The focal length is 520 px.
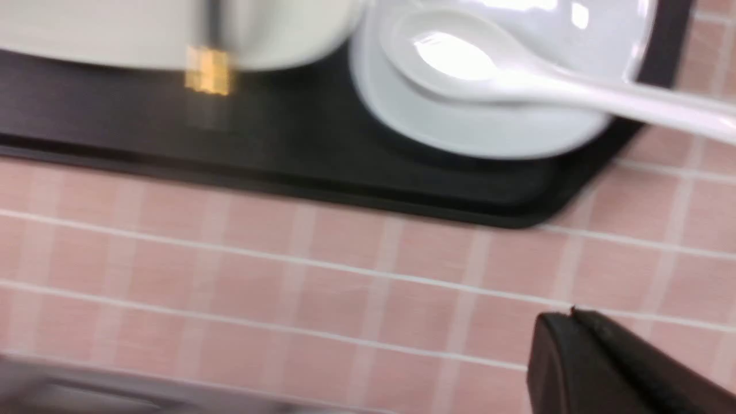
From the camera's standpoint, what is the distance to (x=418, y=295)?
29.2 centimetres

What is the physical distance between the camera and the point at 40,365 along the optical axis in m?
0.31

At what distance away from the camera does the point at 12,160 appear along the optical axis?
29.8 cm

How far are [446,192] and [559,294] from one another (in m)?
0.09

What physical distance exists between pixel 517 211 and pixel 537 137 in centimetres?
4.0

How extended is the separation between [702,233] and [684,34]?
10.4cm

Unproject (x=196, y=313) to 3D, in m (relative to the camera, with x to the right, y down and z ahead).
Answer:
(-0.103, 0.055, 0.298)

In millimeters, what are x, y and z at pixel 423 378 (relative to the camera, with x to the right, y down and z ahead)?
(25, 92, 297)

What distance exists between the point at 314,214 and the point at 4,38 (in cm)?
20.1

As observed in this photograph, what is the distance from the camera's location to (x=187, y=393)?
0.30 meters

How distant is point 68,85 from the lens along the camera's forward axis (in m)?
0.29

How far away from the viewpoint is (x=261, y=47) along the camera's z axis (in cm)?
28.4

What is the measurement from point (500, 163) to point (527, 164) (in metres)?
0.01

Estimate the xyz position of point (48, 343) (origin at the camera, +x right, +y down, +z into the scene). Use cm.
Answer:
(-19.2, 7.4, 30.4)

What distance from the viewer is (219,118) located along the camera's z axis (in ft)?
0.94

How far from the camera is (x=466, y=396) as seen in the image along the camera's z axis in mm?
300

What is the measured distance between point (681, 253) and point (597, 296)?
50 mm

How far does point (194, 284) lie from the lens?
0.971ft
